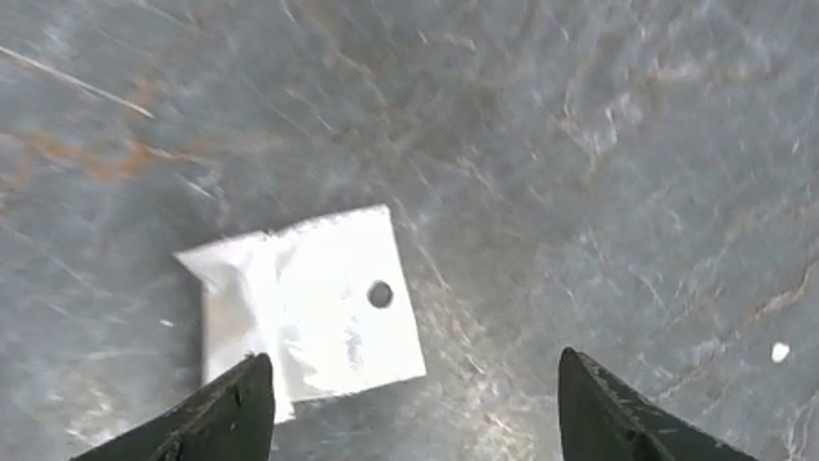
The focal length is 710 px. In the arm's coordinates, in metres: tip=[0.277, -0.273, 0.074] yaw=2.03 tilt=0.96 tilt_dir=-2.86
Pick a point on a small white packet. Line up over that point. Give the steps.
Small white packet: pixel (313, 296)
Going straight down, the gripper lands at: (365, 361)
Error right in the picture ≈ -0.015 m
Error up in the picture ≈ 0.019 m
Picture right, in the arm's axes = (cos(yaw), sin(yaw)) = (cos(2.03), sin(2.03)) = (-0.443, 0.896)
Picture up, in the arm's axes = (-sin(yaw), cos(yaw)) = (-0.896, -0.443)
Move = error right · picture right + error up · picture up = -0.015 · (-0.443, 0.896) + 0.019 · (-0.896, -0.443) = (-0.010, -0.022) m
Target = tip + move = (0.277, -0.273) + (-0.010, -0.022) = (0.267, -0.295) m
Distance to move = √((-0.010)² + (-0.022)²) = 0.024 m
Lined up before the move (within 0.02 m)? 0.024 ≥ 0.02, so no
